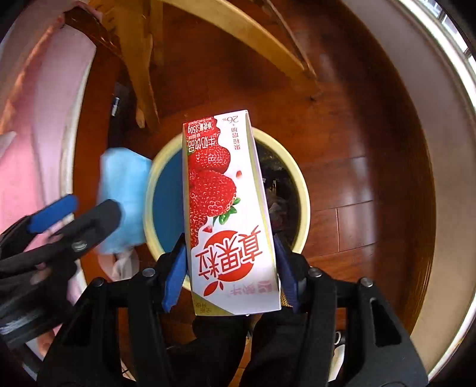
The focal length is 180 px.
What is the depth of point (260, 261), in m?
0.094
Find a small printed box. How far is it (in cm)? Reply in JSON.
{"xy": [232, 260], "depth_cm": 9.6}
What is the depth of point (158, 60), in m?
0.581
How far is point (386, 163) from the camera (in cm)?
39.6
